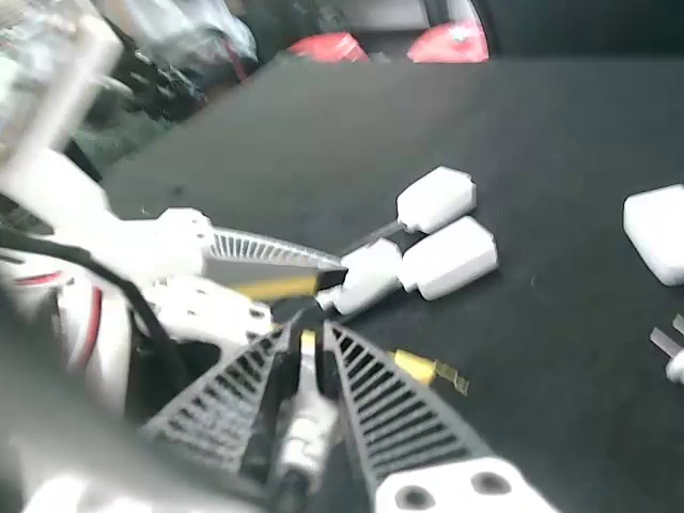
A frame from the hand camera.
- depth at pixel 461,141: 15.5 in
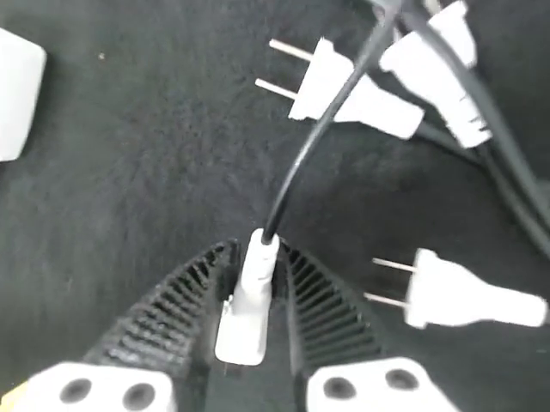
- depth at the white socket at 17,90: 5.7 in
